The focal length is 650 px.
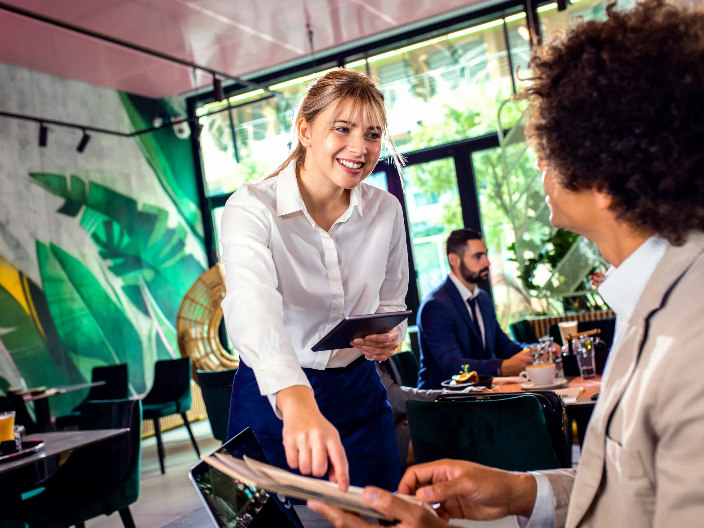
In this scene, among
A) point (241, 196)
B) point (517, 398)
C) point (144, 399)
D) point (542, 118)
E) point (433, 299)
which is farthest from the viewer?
point (144, 399)

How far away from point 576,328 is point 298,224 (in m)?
2.05

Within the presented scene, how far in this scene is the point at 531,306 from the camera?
6.55 metres

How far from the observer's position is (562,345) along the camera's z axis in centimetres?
433

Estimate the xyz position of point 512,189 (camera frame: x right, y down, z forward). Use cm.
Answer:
(154, -72, 620)

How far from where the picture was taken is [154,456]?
624 cm

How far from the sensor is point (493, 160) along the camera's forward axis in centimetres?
696

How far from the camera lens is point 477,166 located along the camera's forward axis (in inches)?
278

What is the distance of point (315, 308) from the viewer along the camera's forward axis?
1.70m

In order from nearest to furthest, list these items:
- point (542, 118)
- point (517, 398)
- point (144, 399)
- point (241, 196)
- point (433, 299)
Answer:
point (542, 118) < point (241, 196) < point (517, 398) < point (433, 299) < point (144, 399)

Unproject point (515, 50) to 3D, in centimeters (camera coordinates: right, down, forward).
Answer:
(172, -225, 683)

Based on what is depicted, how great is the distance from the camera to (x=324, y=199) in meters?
1.77

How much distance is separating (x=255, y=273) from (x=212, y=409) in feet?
10.3

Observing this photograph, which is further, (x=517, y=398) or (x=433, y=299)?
(x=433, y=299)

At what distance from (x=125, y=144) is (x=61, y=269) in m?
1.83

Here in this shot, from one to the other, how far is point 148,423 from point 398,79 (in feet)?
15.7

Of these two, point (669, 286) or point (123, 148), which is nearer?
point (669, 286)

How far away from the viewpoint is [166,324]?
26.1 ft

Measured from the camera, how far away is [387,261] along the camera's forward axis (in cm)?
190

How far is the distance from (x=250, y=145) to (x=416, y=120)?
7.43 feet

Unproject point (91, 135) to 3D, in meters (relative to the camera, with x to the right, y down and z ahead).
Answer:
(-2.94, -1.45, 7.33)

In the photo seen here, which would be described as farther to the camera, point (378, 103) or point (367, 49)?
point (367, 49)

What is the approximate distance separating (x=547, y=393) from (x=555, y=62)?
1391 mm
